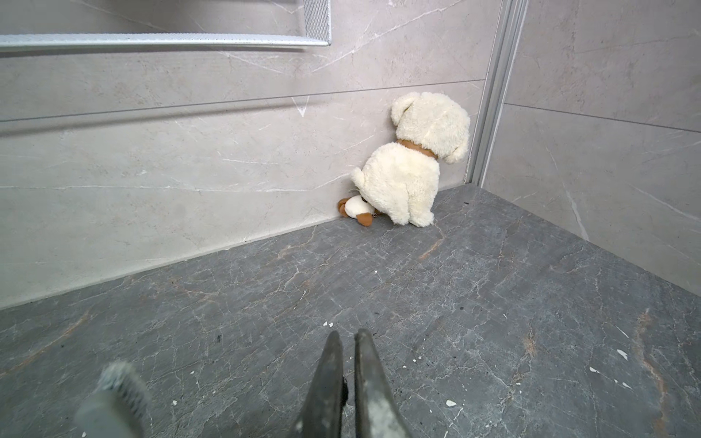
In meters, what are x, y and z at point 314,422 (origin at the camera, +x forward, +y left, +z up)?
(0.057, 0.008, -0.047)

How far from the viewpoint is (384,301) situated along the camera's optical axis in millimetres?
336

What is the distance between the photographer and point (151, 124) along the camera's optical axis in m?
0.352

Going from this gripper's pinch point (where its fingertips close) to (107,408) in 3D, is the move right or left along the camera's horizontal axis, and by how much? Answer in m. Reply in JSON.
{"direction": "left", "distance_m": 0.074}

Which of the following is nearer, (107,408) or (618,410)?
(107,408)

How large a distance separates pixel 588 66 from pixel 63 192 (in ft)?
2.795

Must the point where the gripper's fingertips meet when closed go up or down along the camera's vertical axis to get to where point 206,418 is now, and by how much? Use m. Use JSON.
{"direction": "down", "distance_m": 0.133}

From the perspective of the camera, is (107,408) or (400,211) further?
(400,211)

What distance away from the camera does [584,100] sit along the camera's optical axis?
0.445 metres

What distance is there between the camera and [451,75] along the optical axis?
0.525 meters

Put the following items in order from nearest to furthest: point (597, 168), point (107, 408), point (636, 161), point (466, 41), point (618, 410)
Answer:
point (107, 408) → point (618, 410) → point (636, 161) → point (597, 168) → point (466, 41)

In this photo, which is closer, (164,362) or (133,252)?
(164,362)

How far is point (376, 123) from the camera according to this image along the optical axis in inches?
19.62

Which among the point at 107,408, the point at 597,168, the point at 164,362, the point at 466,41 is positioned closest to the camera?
the point at 107,408

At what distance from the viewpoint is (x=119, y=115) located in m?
0.335

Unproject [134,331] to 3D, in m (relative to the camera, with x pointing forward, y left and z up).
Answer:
(0.308, 0.270, -0.144)

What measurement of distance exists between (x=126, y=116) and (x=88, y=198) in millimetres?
128

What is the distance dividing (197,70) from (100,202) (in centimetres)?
23.6

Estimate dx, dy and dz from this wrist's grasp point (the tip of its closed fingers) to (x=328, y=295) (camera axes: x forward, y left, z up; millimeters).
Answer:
(253, 30, -64)

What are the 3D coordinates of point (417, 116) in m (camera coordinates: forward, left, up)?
(0.441, -0.122, 0.156)

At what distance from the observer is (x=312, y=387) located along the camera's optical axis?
0.224 ft

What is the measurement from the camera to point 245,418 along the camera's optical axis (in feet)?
0.754

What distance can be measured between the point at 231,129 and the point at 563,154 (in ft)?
2.056

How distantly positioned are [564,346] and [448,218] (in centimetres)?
26.5

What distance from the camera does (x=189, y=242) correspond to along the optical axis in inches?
17.47

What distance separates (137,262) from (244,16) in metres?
0.411

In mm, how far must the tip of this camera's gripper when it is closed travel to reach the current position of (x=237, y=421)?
216
